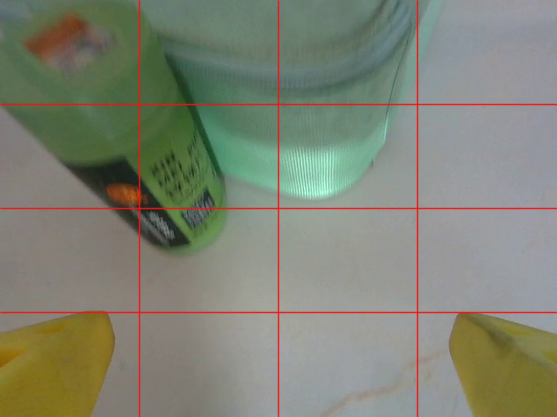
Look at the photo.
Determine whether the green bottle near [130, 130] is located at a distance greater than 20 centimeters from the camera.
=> no
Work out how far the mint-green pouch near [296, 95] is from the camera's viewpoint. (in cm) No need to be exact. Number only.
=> 12
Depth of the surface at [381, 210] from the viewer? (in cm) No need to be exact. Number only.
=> 18
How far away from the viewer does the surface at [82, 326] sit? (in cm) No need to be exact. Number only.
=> 8
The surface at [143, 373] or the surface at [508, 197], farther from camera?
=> surface at [508, 197]
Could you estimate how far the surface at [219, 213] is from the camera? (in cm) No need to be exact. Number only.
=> 17
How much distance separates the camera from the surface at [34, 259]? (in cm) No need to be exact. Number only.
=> 18
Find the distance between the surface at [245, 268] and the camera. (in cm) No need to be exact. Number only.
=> 17
